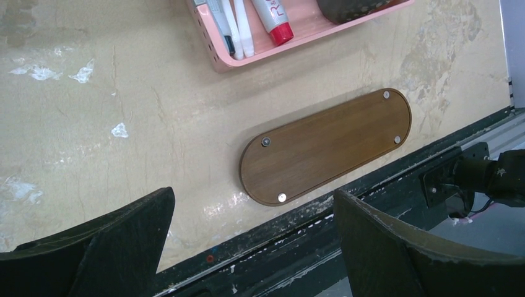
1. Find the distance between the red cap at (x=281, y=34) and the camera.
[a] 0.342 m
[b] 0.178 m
a
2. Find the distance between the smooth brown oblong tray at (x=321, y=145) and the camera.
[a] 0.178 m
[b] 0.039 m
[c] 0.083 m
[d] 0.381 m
d
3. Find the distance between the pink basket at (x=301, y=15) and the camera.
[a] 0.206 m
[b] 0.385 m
b
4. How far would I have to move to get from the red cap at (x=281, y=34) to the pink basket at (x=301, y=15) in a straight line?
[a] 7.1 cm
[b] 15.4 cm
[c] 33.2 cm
a
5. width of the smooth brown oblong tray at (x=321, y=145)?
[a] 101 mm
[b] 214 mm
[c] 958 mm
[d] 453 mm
a
